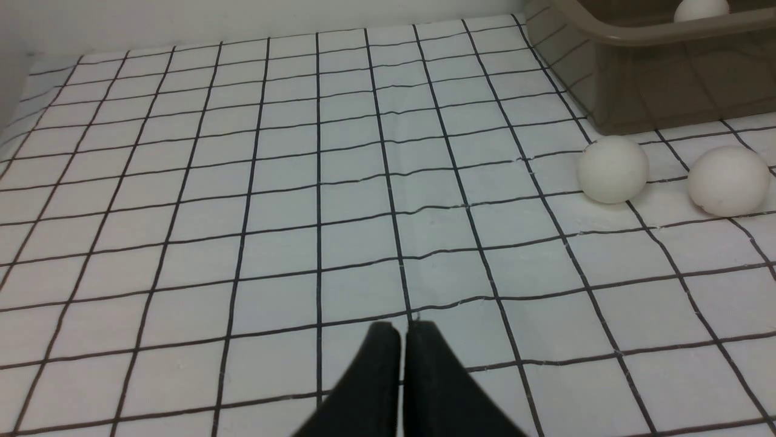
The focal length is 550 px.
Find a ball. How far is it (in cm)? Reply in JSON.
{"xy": [613, 164], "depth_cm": 31.4}
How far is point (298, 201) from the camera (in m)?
0.359
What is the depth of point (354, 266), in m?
0.313
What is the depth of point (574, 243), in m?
0.309
